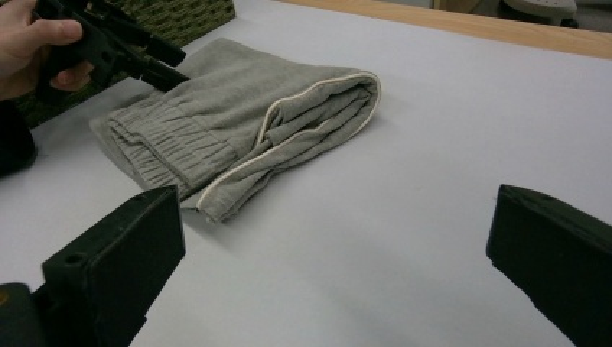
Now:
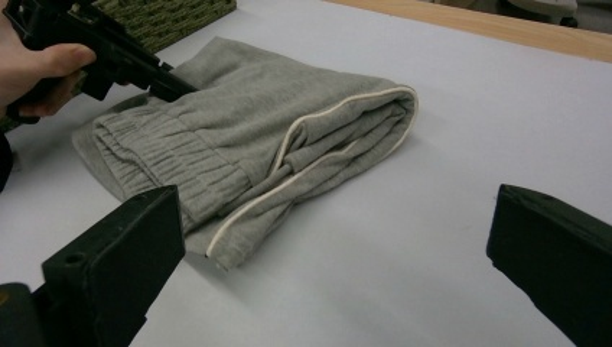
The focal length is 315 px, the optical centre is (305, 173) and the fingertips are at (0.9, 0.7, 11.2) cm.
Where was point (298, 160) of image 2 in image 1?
[275, 135]
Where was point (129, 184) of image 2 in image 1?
[137, 158]
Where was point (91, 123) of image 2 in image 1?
[105, 117]
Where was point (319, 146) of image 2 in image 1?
[294, 124]
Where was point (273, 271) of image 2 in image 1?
[254, 225]
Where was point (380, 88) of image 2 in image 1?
[345, 75]
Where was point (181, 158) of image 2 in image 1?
[179, 138]
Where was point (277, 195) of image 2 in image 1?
[258, 163]
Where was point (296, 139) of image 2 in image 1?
[274, 118]
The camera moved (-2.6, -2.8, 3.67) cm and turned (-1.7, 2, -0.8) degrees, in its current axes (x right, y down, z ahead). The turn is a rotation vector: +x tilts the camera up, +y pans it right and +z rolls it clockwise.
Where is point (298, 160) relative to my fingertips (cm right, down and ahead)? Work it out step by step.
Same point in image 1: (275, 135)
Lens distortion: small
With the camera's turn undone = (275, 135) rotated by (1.7, -2, 0.8) degrees = (264, 125)
Disparity in y = 125 - 160 = -35 px
Pixels from centre = 125 - 173 = -48 px
Depth = (focal length × move down - pixels from centre × move ahead) / disparity = (315 × (-2.8) - (-48) × 3.67) / (-35) = (-882 - (-176.16)) / (-35) = -705.84 / (-35) = 20.2 cm
Right of the camera = (x - centre x) × depth / focal length = (298 - 305) × 20.2 / 315 = -0.4 cm
Down from the camera = (y - centre y) × depth / focal length = (160 - 173) × 20.2 / 315 = -0.8 cm
From the fingertips = (right, down, depth) - fingertips = (-0.4, -0.8, 20.2) - (0.9, 0.7, 11.2) = (-1.3, -1.5, 9.0) cm
Would the fingertips close on that exact spot? no
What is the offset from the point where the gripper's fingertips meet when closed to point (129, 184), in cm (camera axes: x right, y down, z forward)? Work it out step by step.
Same point in image 1: (137, 158)
Lens distortion: small
With the camera's turn undone = (137, 158) rotated by (1.7, -2, 0.8) degrees = (123, 146)
Disparity in y = 146 - 184 = -38 px
Pixels from centre = 146 - 173 = -27 px
Depth = (focal length × move down - pixels from centre × move ahead) / disparity = (315 × (-2.8) - (-27) × 3.67) / (-38) = (-882 - (-99.09)) / (-38) = -782.91 / (-38) = 20.6 cm
Right of the camera = (x - centre x) × depth / focal length = (129 - 305) × 20.6 / 315 = -11.5 cm
Down from the camera = (y - centre y) × depth / focal length = (184 - 173) × 20.6 / 315 = 0.7 cm
From the fingertips = (right, down, depth) - fingertips = (-11.5, 0.7, 20.6) - (0.9, 0.7, 11.2) = (-12.4, 0.0, 9.4) cm
Would the fingertips close on that exact spot? no
